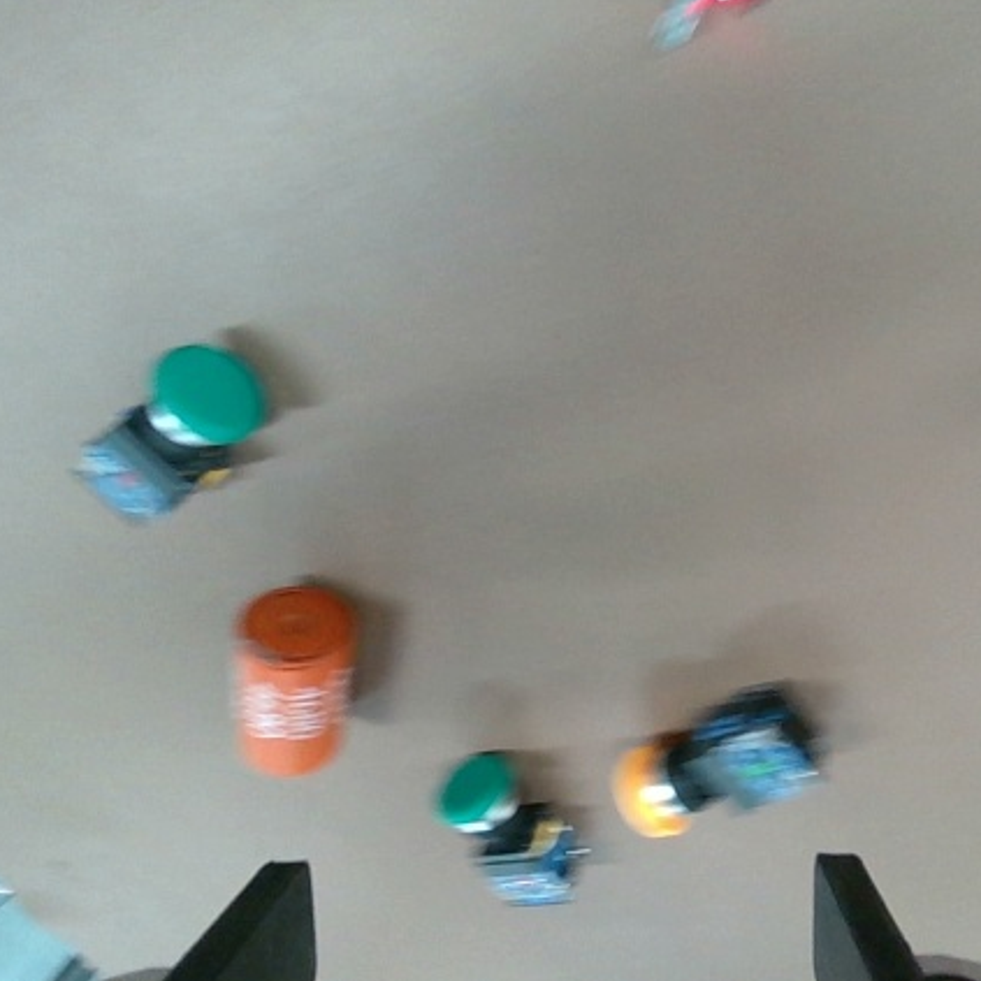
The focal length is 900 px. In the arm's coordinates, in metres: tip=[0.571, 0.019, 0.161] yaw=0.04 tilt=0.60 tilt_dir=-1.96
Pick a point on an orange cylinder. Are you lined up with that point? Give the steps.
Orange cylinder: at (293, 680)
Going straight down, the gripper lands at: (728, 438)
Offset right in the picture ≈ -0.167 m
Offset up in the picture ≈ -0.110 m
Picture right, in the arm's axes = (cos(yaw), sin(yaw)) = (cos(0.04), sin(0.04)) = (0.999, 0.040)
Picture up, in the arm's axes = (-sin(yaw), cos(yaw)) = (-0.040, 0.999)
Move = offset right × picture right + offset up × picture up = -0.167 × (0.999, 0.040) + (-0.110) × (-0.040, 0.999) = (-0.162, -0.117) m
Goal = tip + move = (0.571, 0.019) + (-0.162, -0.117) = (0.409, -0.098) m
Length of the move = √((-0.162)² + (-0.117)²) = 0.200 m
Lined up (within 0.02 m)? 0.200 ≥ 0.02, so no
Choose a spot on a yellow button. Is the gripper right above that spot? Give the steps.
Yellow button: at (715, 759)
Going straight down, the gripper lands at: (728, 438)
Offset right in the picture ≈ 0.006 m
Offset up in the picture ≈ -0.123 m
Picture right, in the arm's axes = (cos(yaw), sin(yaw)) = (cos(0.04), sin(0.04)) = (0.999, 0.040)
Picture up, in the arm's axes = (-sin(yaw), cos(yaw)) = (-0.040, 0.999)
Move = offset right × picture right + offset up × picture up = 0.006 × (0.999, 0.040) + (-0.123) × (-0.040, 0.999) = (0.011, -0.123) m
Goal = tip + move = (0.571, 0.019) + (0.011, -0.123) = (0.582, -0.104) m
Length of the move = √(0.011² + (-0.123)²) = 0.123 m
Lined up (within 0.02 m)? 0.123 ≥ 0.02, so no
